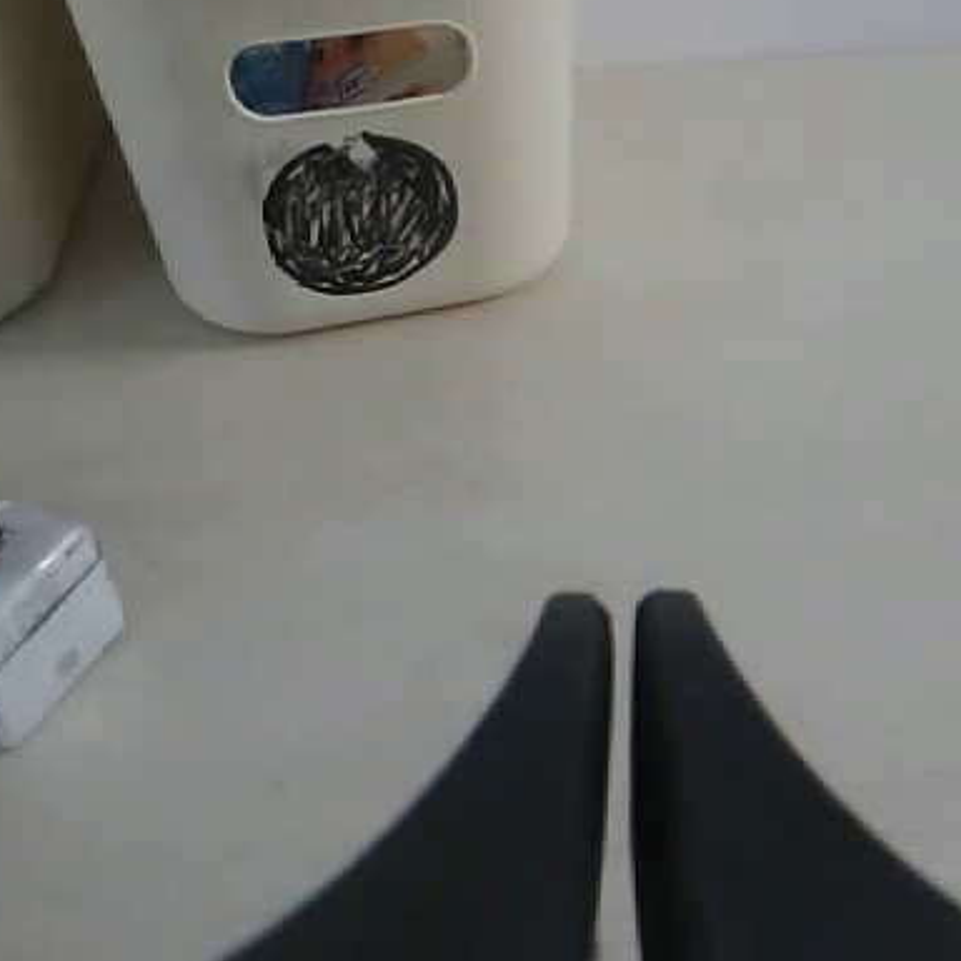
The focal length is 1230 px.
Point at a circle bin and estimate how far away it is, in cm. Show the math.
Location: (439, 188)
Endpoints: (93, 66), (569, 66)
Size in the image = 569 - 93 = 476 px
Physical size ~ 15.7 cm
Depth = focal length * physical size / size in the image = 1230 * 15.7 / 476 = 40.6 cm
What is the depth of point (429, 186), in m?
0.440
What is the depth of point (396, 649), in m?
0.346
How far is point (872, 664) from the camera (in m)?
0.339
